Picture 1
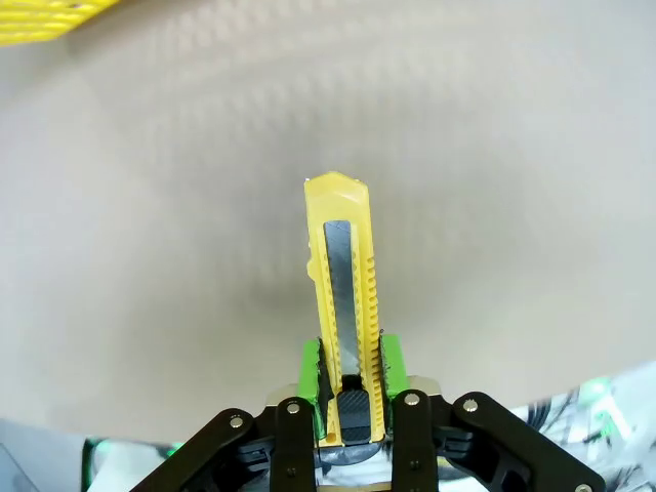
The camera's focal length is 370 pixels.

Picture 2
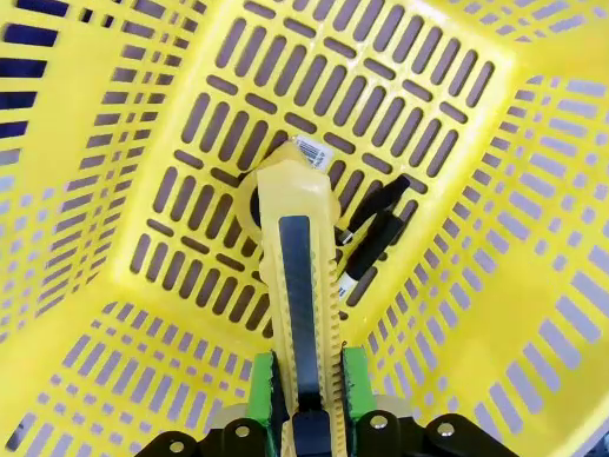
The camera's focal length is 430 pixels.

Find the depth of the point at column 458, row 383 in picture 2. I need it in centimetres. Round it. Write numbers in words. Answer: nineteen centimetres
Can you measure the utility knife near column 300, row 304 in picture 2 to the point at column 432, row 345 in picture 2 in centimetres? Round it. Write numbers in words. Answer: twelve centimetres
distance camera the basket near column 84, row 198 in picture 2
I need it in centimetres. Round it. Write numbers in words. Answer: twenty-one centimetres
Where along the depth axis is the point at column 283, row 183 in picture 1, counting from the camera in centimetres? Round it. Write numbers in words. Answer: twenty-one centimetres
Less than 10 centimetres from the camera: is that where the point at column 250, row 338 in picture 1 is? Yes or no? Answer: no
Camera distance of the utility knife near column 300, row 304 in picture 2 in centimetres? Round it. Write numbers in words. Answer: thirteen centimetres
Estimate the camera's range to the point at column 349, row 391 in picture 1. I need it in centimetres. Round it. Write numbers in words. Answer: fourteen centimetres
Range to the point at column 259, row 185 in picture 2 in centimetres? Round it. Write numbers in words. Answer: twelve centimetres
